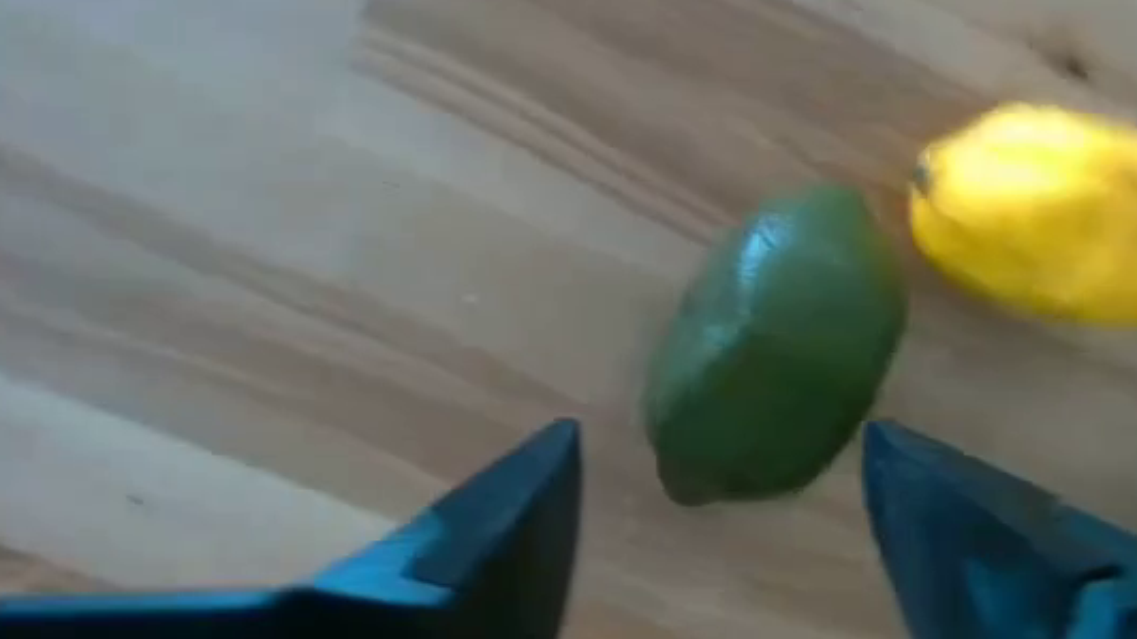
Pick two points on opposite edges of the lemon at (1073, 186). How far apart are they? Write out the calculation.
Physical size ≈ 4.4 cm
Opposite edges: (1046, 316), (1089, 113)
Size in the image = √((1089 − 1046)² + (316 − 113)²) = 208 px
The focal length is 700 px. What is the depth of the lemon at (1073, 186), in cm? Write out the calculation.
Depth = focal length × physical size ÷ size in the image = 700 × 4.4 ÷ 208 = 14.8 cm
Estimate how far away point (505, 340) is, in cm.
17.9
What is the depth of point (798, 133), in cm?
17.4
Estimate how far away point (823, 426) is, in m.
0.137
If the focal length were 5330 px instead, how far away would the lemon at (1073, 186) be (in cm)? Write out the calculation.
Depth = focal length × physical size ÷ size in the image = 5330 × 4.4 ÷ 208 = 112.8 cm
